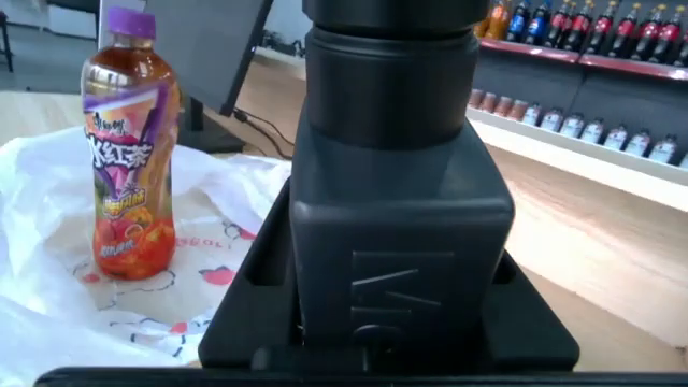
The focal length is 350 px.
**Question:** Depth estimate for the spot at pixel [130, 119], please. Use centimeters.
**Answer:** About 25.0 centimeters.

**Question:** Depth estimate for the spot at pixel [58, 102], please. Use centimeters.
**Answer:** About 74.6 centimeters.

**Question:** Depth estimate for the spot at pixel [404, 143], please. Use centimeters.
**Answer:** About 6.7 centimeters.

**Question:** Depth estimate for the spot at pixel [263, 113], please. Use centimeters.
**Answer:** About 84.5 centimeters.

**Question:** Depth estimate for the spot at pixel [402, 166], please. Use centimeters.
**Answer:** About 6.5 centimeters.

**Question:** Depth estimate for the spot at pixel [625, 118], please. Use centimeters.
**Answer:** About 158.3 centimeters.

